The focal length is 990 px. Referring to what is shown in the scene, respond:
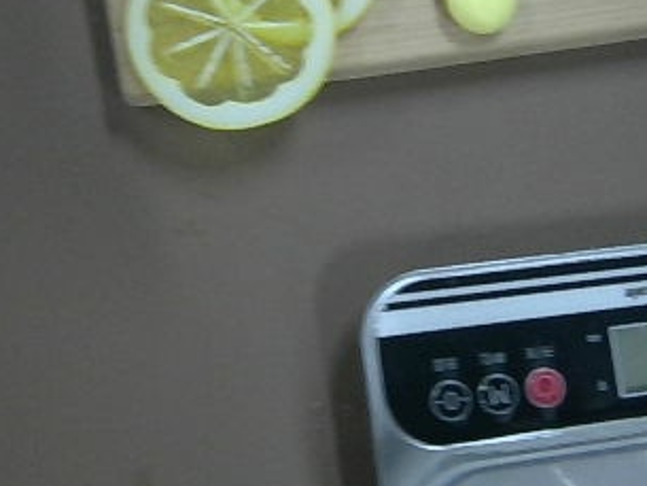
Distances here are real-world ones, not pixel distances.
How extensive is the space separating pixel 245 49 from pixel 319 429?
116 millimetres

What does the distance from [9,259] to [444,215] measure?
0.13m

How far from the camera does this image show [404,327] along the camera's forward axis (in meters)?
0.29

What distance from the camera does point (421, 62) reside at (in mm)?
301

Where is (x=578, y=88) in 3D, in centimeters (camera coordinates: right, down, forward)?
(8.4, -5.1, 32.1)

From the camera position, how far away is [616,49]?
323 millimetres

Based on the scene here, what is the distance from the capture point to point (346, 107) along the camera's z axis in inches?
12.17

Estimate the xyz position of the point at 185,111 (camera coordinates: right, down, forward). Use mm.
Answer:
(-39, -38, 282)

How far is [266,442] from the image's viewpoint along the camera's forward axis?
0.30 metres

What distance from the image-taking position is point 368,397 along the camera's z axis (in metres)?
0.29

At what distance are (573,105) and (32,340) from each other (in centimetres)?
18.4

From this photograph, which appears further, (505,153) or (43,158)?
(505,153)

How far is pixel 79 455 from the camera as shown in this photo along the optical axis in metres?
0.29

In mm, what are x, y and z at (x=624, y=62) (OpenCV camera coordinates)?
(101, -60, 323)

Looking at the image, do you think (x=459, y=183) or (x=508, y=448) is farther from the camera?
(x=459, y=183)

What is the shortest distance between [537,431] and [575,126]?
100 millimetres

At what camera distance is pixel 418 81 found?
1.027ft

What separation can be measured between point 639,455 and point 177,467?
0.13 metres

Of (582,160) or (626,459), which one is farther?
(582,160)

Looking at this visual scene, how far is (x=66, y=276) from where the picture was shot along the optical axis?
0.29 m

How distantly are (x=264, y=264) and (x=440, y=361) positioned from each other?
61mm
